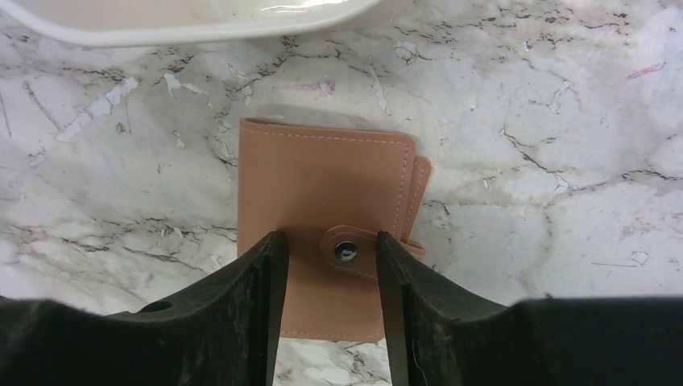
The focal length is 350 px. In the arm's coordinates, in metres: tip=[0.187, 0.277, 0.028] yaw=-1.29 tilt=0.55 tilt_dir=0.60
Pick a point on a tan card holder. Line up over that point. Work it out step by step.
Tan card holder: pixel (333, 184)
Where the gripper would land: (331, 237)
Gap right in the image ≈ 0.001 m
Gap up in the image ≈ 0.024 m
Image right, in the arm's axes = (cos(yaw), sin(yaw)) = (cos(-1.29), sin(-1.29)) = (0.277, -0.961)
Image up, in the arm's axes = (-sin(yaw), cos(yaw)) = (0.961, 0.277)
Move = gap right * image right + gap up * image up = 0.001 * (0.277, -0.961) + 0.024 * (0.961, 0.277) = (0.023, 0.006) m
Goal = tip + move = (0.187, 0.277) + (0.023, 0.006) = (0.210, 0.283) m
Length of the move = sqrt(0.023^2 + 0.006^2) = 0.024 m
Lined up to begin with (within 0.02 m)? 0.024 >= 0.02, so no
